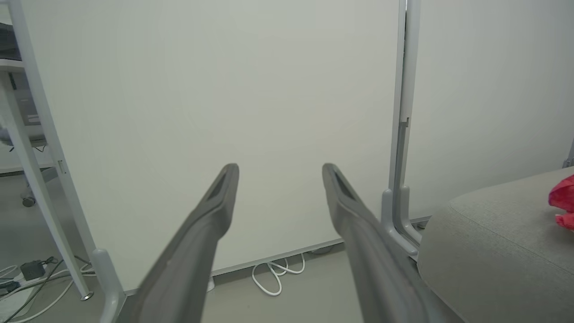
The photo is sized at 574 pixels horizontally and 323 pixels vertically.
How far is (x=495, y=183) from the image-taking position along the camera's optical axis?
983 millimetres

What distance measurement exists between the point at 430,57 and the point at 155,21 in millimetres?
815

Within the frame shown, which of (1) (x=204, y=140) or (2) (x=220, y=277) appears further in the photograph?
(2) (x=220, y=277)

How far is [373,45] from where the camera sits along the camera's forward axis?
0.652 meters

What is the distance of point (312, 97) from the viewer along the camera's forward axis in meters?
0.645

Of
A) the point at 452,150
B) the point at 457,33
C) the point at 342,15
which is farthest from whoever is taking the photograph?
the point at 452,150

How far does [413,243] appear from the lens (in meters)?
0.798

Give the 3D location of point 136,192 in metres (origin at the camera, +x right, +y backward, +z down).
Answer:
(-0.408, -0.583, 0.104)

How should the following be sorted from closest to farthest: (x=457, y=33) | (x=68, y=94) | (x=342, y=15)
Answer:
(x=68, y=94)
(x=342, y=15)
(x=457, y=33)

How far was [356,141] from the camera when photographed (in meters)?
0.724

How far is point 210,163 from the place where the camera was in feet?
2.019

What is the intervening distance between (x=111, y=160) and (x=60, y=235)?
394mm

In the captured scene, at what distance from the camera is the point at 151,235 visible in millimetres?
622

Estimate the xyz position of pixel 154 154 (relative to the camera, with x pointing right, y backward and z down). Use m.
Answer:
(-0.351, -0.570, 0.000)

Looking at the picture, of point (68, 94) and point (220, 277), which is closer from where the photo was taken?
point (68, 94)

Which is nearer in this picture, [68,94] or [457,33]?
[68,94]

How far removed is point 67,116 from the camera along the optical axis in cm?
49.6

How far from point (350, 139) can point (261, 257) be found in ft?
1.637

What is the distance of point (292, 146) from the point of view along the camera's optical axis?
667mm

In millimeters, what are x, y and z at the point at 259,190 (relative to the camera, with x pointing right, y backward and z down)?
(-86, -676, 112)

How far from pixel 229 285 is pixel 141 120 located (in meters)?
0.597

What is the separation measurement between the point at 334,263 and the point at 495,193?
539 mm

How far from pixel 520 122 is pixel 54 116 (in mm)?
1656
